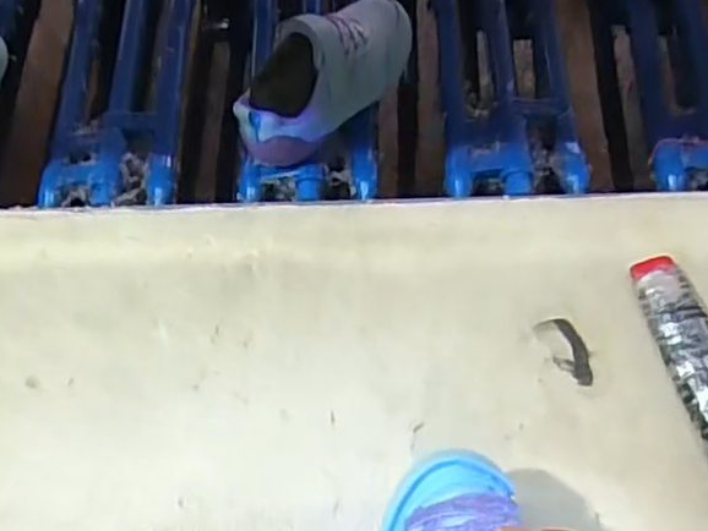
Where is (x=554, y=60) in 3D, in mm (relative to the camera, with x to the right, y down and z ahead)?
(143, -146, 558)

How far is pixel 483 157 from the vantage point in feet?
1.730

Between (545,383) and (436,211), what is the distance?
0.114 m

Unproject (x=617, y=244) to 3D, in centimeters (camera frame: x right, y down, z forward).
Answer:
(14.1, -1.1, 41.8)

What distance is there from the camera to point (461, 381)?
39.5 centimetres

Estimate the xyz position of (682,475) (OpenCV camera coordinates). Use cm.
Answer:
(15.6, 9.9, 36.9)

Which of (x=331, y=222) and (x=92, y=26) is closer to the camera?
(x=331, y=222)

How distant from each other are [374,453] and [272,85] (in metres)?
0.237

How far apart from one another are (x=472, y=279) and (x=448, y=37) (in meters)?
0.246

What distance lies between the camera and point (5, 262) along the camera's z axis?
435mm

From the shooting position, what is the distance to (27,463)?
0.389 m

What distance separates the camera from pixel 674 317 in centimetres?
38.7

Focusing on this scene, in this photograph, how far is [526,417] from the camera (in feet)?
1.265

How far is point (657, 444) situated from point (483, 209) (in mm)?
152

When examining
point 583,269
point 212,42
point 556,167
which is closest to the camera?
point 583,269

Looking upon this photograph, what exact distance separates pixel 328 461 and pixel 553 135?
11.02 inches

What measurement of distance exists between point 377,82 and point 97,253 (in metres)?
0.220

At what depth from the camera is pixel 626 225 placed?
0.423 m

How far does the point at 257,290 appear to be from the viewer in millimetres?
422

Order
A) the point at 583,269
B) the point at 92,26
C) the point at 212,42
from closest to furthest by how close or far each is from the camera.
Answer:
1. the point at 583,269
2. the point at 92,26
3. the point at 212,42

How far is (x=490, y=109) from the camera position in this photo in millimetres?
544

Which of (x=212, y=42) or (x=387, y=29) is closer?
(x=387, y=29)

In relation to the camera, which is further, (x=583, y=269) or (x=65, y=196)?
(x=65, y=196)
